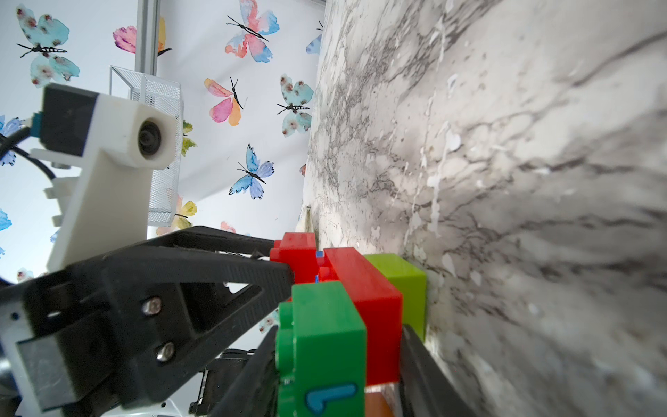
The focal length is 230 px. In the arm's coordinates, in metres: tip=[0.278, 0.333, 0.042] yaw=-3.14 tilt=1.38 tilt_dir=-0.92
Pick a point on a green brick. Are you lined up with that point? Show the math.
Green brick: at (320, 337)
Where the gripper would land if it went straight down: (421, 339)
Error right in the image ~ 0.035 m, after correcting for the viewing angle (in raw pixels, the point is left of the landing spot)
Error up in the image ~ 0.003 m
Image right, in the arm's axes = (cos(yaw), sin(yaw)) = (cos(-3.14), sin(-3.14)) = (-1.000, -0.002)
Image up, in the arm's axes = (-sin(yaw), cos(yaw)) = (0.002, -1.000)
Move = error right * image right + error up * image up = 0.035 * (-1.000, -0.002) + 0.003 * (0.002, -1.000) = (-0.035, -0.003) m
Goal = tip + move = (0.278, 0.333) + (-0.035, -0.003) = (0.243, 0.330) m
Distance to move = sqrt((-0.035)**2 + (-0.003)**2) = 0.035 m
Lined up (within 0.02 m)? 0.035 >= 0.02, so no
